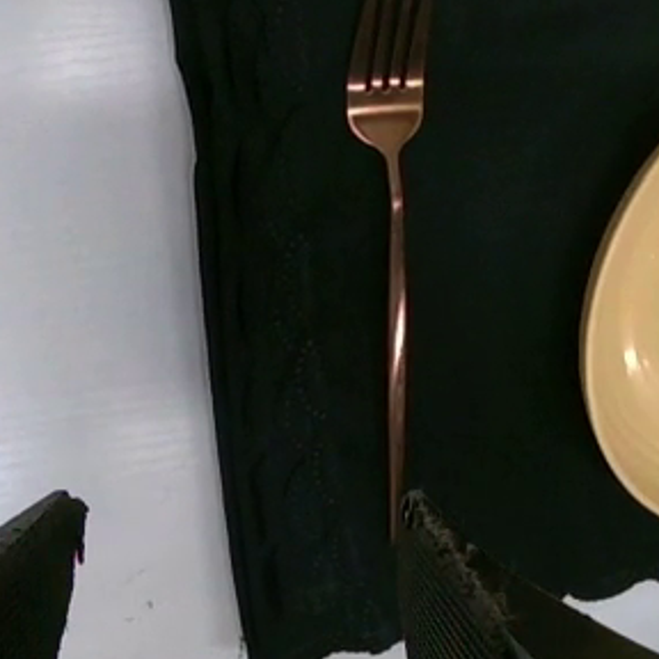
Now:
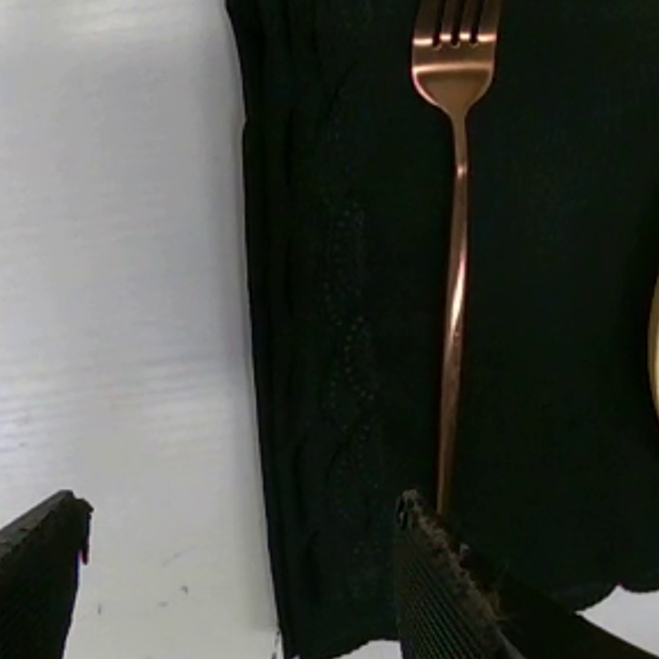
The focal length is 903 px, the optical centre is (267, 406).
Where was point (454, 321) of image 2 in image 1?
[397, 343]
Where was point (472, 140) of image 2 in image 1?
[405, 176]
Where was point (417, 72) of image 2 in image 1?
[352, 114]
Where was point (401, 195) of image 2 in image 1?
[342, 226]
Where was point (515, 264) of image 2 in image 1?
[452, 288]
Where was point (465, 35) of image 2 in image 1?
[395, 81]
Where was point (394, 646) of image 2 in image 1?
out of view
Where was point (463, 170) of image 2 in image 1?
[398, 204]
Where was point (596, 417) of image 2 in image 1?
[535, 432]
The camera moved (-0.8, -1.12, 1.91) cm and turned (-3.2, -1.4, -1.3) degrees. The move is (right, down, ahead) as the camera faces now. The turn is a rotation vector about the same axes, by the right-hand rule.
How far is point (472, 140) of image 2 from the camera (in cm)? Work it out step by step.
In image 1: (405, 176)
Lens distortion: small
Without the rotation = (405, 176) rotated by (3.2, 1.4, 1.3) degrees = (436, 124)
Parallax in x = 436 - 472 = -36 px
Pixels from centre = 436 - 267 = 169 px
Depth = (focal length * move right - pixels from centre * move ahead) / parallax = (903 * (-0.8) - 169 * 1.91) / (-36) = (-722.4 - 322.79) / (-36) = -1045.19 / (-36) = 29.0 cm
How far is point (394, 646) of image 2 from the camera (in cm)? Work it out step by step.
In image 1: out of view, so can't triangulate
Depth ~ 37.4 cm
